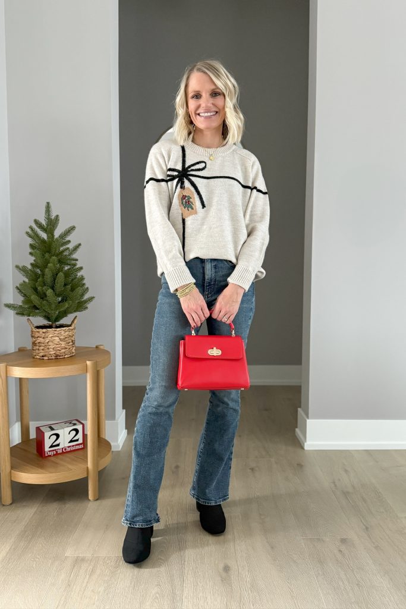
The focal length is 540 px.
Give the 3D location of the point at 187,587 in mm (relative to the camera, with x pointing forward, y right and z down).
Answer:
(1390, -40, 733)

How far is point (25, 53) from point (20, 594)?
2065 mm

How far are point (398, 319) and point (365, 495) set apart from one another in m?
0.87

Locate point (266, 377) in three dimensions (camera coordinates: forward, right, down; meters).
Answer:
(3.71, 0.44, 0.51)

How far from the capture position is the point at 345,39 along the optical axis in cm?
237

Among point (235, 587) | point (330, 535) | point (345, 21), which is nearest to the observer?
point (235, 587)

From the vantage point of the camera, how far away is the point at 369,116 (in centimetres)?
240

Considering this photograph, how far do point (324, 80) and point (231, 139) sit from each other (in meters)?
1.04

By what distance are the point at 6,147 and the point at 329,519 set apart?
196 cm

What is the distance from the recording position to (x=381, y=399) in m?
2.49

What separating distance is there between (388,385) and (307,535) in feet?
3.41

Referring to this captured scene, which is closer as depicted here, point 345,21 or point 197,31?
point 345,21

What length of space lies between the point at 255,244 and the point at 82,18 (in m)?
1.44

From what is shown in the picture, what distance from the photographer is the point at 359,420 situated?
2.48 meters

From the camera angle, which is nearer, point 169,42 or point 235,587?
point 235,587

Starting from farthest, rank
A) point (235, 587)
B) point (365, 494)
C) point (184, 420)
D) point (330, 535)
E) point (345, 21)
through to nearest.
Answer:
point (184, 420)
point (345, 21)
point (365, 494)
point (330, 535)
point (235, 587)

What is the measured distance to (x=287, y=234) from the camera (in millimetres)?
3652

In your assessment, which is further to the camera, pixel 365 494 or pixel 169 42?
pixel 169 42

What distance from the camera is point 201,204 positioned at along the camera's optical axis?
5.04 feet

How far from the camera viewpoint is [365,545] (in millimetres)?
1612

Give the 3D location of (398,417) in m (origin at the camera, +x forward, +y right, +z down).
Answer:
(2.49, 0.91, 0.52)

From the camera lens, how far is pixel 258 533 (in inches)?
66.1

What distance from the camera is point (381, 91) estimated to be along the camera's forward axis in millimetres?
2393
